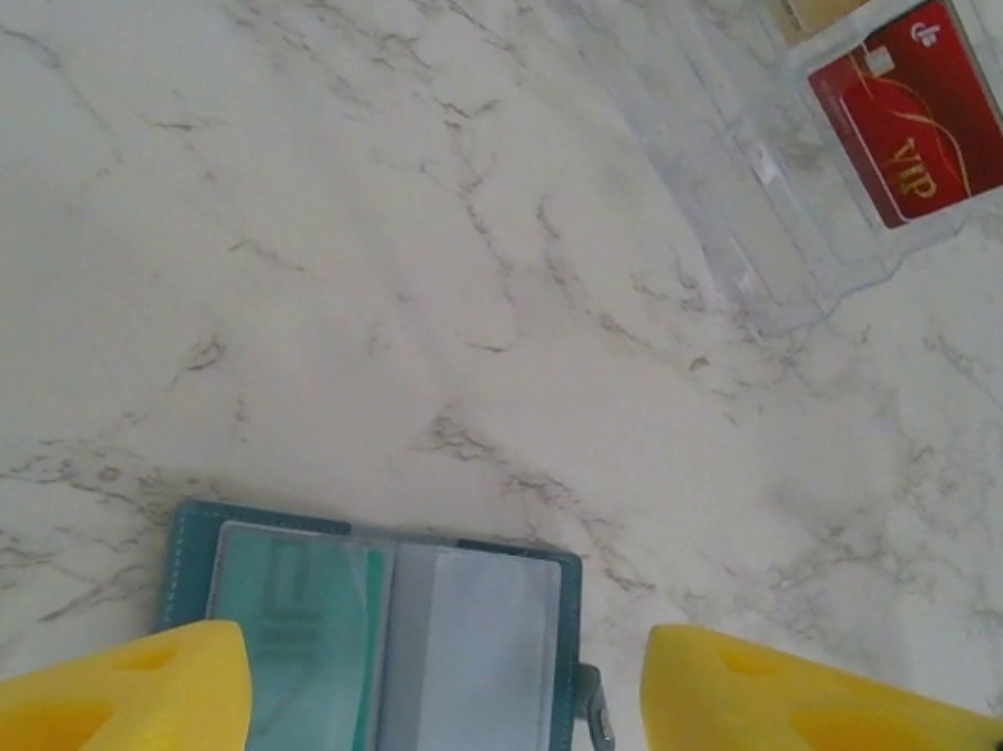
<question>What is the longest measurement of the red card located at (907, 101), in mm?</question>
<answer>I'd say 84 millimetres.</answer>
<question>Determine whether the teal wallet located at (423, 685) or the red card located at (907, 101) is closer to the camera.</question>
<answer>That would be the teal wallet.</answer>
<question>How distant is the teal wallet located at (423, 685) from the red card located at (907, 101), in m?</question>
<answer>It comes to 0.317 metres.</answer>
